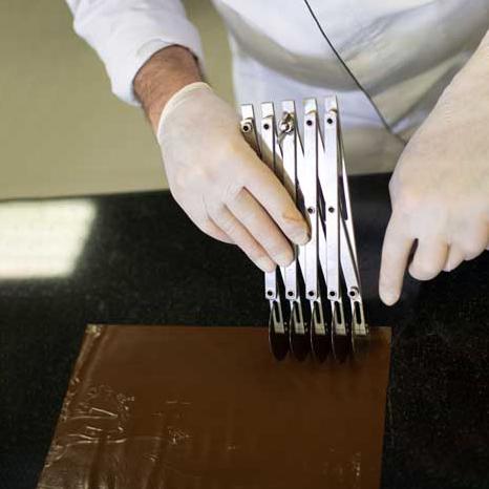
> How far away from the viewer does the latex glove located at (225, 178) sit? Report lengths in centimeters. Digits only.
101.2
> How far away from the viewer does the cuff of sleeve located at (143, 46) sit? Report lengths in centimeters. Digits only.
108.4
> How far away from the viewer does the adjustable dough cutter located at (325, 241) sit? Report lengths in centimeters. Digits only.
101.5
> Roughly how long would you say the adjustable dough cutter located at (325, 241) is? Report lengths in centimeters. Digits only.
22.5
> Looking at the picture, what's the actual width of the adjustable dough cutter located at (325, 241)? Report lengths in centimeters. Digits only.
8.4
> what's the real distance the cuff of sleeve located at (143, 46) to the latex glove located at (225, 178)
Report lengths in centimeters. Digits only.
16.4
